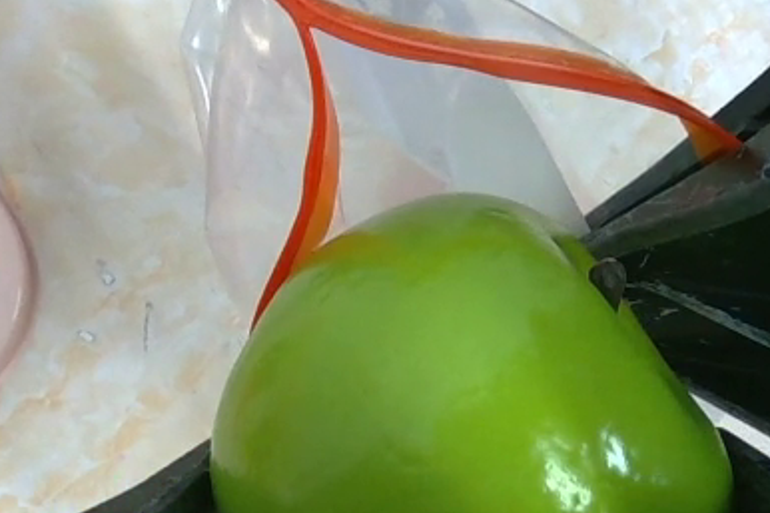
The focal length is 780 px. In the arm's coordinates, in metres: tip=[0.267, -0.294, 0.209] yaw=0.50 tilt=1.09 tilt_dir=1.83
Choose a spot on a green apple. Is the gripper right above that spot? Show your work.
Green apple: pixel (471, 482)
Where the gripper would land: (479, 448)
Gap right in the image ≈ -0.021 m
Gap up in the image ≈ -0.005 m
Image right, in the arm's axes = (cos(yaw), sin(yaw)) = (cos(0.50), sin(0.50)) = (0.878, 0.479)
Image up, in the arm's axes = (-sin(yaw), cos(yaw)) = (-0.479, 0.878)
Move = gap right · image right + gap up · image up = -0.021 · (0.878, 0.479) + (-0.005) · (-0.479, 0.878) = (-0.016, -0.014) m
Goal = tip + move = (0.267, -0.294) + (-0.016, -0.014) = (0.251, -0.308) m
Distance to move = √((-0.016)² + (-0.014)²) = 0.021 m
Lined up (within 0.02 m)? 0.021 ≥ 0.02, so no
